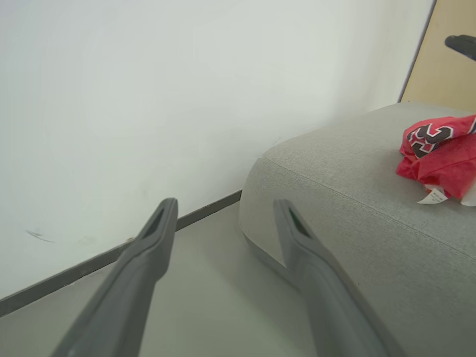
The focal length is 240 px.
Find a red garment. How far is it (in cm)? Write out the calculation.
Location: (448, 146)
Endpoints: (448, 117), (448, 193)
Apparent span = 193 - 117 = 76 px
True span ≈ 11.7 cm
Distance = focal length * true span / apparent span = 240 * 11.7 / 76 = 36.9 cm
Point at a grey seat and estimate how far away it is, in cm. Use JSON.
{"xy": [443, 261], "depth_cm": 34.3}
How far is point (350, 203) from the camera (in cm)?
43.7
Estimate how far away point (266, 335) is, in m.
0.564
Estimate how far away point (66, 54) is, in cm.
45.8
